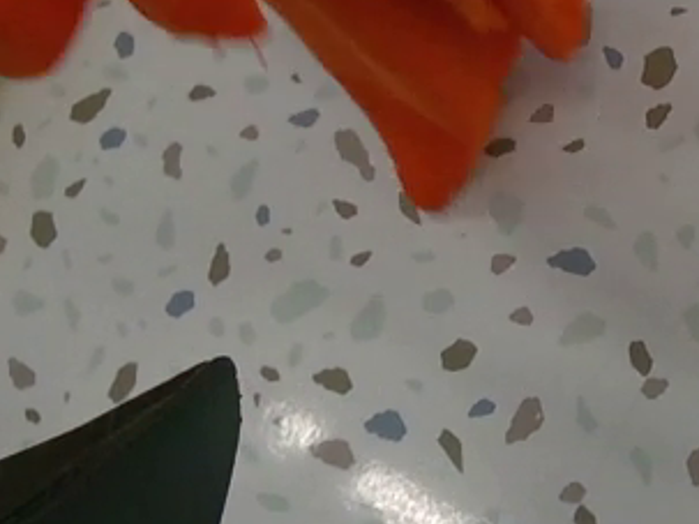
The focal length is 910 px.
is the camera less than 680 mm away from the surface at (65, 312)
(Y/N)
Y
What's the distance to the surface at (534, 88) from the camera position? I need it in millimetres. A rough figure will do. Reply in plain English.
The camera is separated from the surface at (534, 88) by 384 mm.
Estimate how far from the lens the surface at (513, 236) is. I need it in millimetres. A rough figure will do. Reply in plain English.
From the viewpoint of this photo, the surface at (513, 236) is 374 mm away.
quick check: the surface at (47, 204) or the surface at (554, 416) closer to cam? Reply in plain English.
The nearer to the camera, of the surface at (47, 204) and the surface at (554, 416), is the surface at (554, 416).
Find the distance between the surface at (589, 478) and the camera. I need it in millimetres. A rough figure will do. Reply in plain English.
The distance between the camera and the surface at (589, 478) comes out to 337 mm.
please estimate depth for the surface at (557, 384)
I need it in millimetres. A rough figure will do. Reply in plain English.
From where the picture was taken, the surface at (557, 384) is about 351 mm away.
